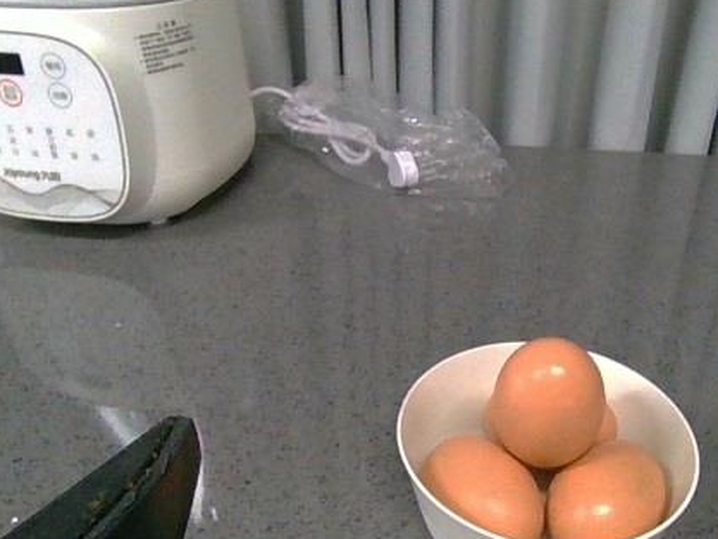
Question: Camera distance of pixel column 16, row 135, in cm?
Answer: ~48.5cm

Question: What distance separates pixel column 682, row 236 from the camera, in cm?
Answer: ~50.9cm

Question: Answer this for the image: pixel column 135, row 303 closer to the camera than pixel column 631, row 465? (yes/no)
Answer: no

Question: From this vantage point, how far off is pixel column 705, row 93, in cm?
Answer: ~65.0cm

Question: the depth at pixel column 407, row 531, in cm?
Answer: ~28.5cm

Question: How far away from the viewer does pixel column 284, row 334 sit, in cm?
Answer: ~41.4cm

